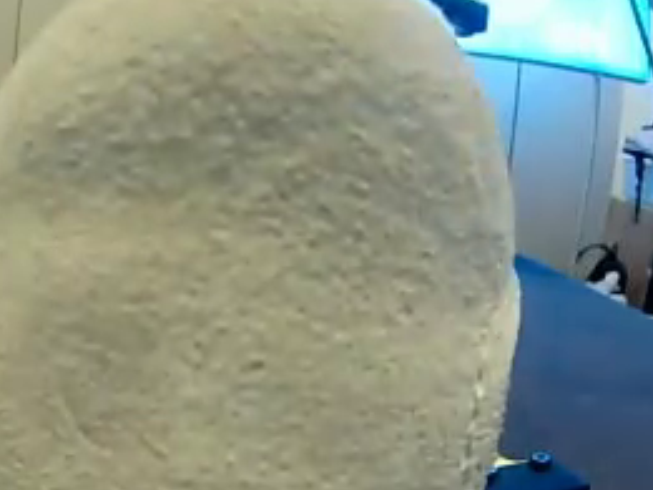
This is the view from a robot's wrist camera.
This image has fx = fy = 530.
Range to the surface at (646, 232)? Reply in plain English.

Relative to the camera, the surface at (646, 232) sits at a depth of 249.5 cm.

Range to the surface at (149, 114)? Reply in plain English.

Relative to the camera, the surface at (149, 114) sits at a depth of 4.3 cm.

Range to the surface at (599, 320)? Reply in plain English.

Relative to the camera, the surface at (599, 320) sits at a depth of 35.2 cm.

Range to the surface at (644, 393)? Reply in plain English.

Relative to the camera, the surface at (644, 393) sits at a depth of 24.1 cm.

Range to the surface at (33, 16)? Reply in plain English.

Relative to the camera, the surface at (33, 16) sits at a depth of 198.9 cm.

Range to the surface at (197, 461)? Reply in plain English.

Relative to the camera, the surface at (197, 461) sits at a depth of 4.3 cm.

